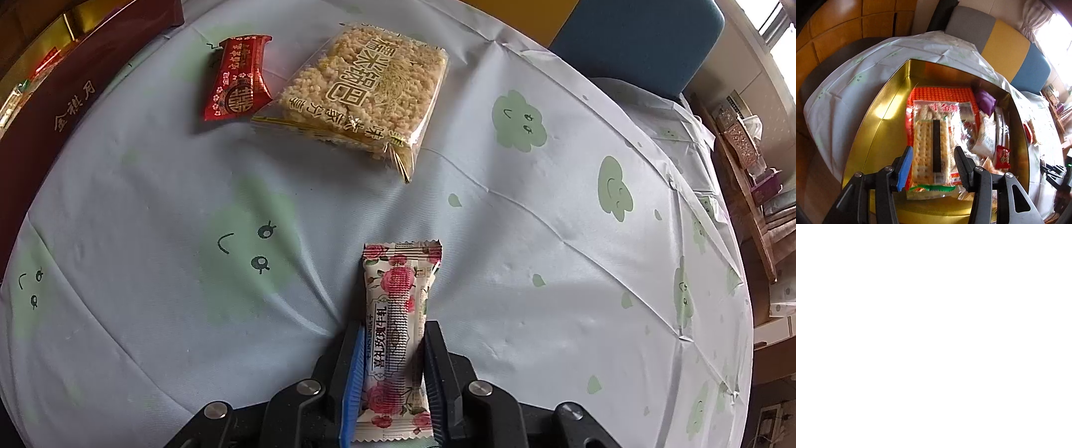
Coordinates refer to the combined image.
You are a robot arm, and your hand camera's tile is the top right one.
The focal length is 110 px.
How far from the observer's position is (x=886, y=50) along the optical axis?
314mm

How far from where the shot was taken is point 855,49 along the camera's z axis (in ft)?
1.073

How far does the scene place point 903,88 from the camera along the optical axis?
22.1cm

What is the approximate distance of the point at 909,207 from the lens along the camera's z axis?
10.9cm

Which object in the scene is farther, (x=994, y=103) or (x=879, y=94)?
(x=994, y=103)

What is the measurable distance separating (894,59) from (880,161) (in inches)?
11.64

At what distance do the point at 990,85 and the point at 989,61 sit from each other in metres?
0.743

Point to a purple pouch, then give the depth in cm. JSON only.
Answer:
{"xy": [985, 101], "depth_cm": 20.6}

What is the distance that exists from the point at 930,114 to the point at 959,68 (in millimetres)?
225

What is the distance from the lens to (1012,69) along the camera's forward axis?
0.665 meters

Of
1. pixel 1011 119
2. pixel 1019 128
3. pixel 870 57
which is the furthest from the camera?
pixel 870 57

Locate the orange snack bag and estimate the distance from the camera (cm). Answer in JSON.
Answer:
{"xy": [942, 93], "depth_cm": 21.9}

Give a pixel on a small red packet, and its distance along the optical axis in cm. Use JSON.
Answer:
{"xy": [1003, 158], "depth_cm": 14.1}

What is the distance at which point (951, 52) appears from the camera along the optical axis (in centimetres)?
37.1

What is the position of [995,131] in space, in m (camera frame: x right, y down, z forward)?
(0.122, 0.023, 0.183)

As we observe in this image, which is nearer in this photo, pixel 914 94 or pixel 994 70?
pixel 914 94

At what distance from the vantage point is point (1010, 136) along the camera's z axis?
0.196 metres

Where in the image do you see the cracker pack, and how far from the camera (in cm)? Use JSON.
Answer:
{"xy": [930, 150], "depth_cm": 13.0}

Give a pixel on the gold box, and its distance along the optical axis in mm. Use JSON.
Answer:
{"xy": [868, 124], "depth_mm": 130}

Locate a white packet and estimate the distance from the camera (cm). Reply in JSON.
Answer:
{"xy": [987, 139], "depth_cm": 16.2}

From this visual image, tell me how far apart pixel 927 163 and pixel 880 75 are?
0.240 meters

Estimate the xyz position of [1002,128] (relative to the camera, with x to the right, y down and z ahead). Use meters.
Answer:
(0.147, 0.018, 0.188)

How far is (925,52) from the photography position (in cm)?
33.3
